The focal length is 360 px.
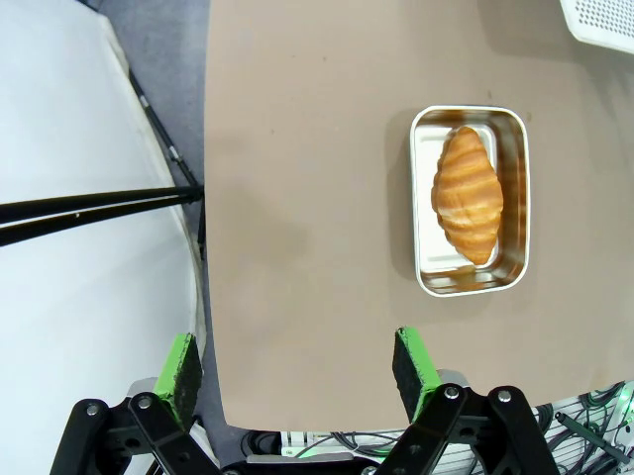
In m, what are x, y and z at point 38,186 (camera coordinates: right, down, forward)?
(-0.581, -0.126, 0.610)

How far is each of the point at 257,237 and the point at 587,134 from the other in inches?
17.21

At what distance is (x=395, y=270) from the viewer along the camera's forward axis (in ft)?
1.278

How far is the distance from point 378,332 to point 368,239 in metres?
0.111

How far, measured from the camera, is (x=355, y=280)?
0.393 metres

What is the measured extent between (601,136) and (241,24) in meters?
0.471

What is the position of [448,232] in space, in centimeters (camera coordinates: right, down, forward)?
(14.7, -1.4, 36.2)

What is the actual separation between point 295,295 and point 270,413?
0.551ft

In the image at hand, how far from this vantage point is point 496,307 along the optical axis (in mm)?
394

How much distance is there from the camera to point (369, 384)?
41.7 cm

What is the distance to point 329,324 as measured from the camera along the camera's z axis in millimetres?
403

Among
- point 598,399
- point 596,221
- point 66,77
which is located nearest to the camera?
point 596,221

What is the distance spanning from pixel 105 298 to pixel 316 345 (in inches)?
23.50

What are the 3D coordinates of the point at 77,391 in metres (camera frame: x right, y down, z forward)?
(-0.473, 0.299, 0.586)

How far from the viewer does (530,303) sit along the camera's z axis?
39.3 cm

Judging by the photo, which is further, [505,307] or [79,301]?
[79,301]

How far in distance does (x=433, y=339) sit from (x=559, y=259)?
195 mm

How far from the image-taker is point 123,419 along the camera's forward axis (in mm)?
88

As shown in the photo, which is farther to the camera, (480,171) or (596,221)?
(596,221)

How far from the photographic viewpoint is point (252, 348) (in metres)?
0.412

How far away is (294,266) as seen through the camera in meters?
0.391

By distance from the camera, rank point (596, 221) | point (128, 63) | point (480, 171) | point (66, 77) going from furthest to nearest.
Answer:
point (128, 63) → point (66, 77) → point (596, 221) → point (480, 171)

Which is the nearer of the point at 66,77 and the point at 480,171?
the point at 480,171
